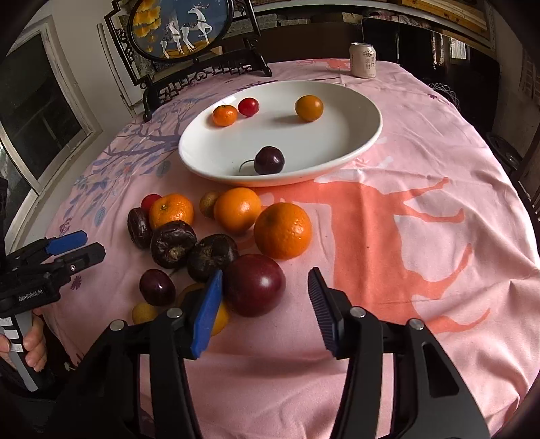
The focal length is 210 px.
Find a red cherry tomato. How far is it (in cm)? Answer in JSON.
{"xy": [248, 105], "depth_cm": 27.5}
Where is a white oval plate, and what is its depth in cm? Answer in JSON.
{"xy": [319, 147], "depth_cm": 21.8}
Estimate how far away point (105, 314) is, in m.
0.14
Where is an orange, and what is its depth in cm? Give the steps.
Location: (282, 232)
Opposite edges: (253, 230), (311, 230)
Apparent size = 311 - 253 = 58 px
True size ~ 3.8 cm
Depth = focal length * true size / apparent size = 210 * 3.8 / 58 = 13.8 cm
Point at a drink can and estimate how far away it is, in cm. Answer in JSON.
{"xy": [362, 54], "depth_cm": 32.2}
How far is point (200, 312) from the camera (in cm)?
7.8
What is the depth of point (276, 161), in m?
0.18
